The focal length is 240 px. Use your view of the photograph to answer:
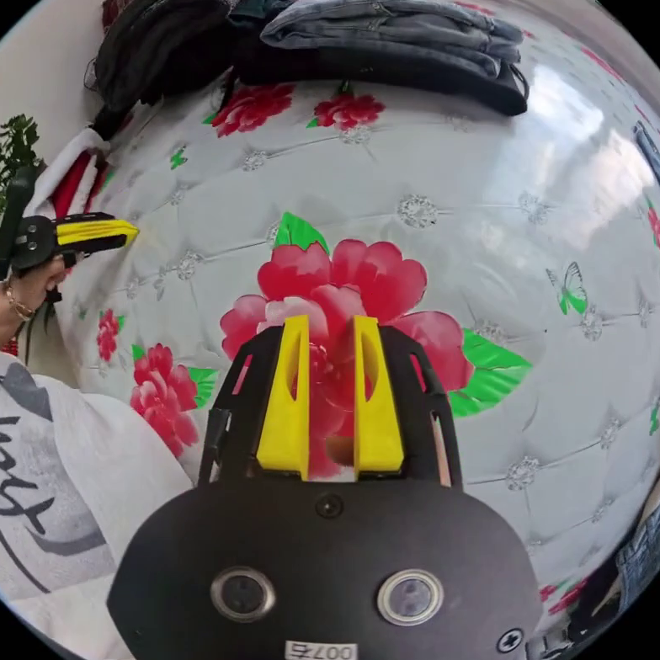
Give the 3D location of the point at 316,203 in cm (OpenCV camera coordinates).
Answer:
(-1.6, -16.0, 27.4)

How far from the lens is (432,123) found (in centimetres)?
24.0

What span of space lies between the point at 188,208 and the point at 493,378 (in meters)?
0.497

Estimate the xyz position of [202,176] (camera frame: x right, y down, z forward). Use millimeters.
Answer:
(-226, -276, 333)

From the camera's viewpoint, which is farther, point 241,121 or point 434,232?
point 241,121

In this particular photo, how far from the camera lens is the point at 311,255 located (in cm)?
26.9

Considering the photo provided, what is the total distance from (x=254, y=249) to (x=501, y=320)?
0.982 ft

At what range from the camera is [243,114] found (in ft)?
1.094

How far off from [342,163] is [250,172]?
14.8 cm

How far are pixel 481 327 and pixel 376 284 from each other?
4.64 inches

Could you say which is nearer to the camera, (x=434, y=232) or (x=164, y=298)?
(x=434, y=232)

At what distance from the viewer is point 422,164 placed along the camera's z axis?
24.1 cm

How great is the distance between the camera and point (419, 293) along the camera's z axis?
23.5 cm

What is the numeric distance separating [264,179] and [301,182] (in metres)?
0.064

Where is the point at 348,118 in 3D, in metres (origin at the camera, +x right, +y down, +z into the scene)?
(0.034, -0.319, 0.273)

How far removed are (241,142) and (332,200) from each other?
9.41 inches

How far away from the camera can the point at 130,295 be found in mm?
347

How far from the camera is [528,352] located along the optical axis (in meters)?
0.196

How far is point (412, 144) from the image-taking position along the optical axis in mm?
246

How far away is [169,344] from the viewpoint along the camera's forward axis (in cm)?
30.8
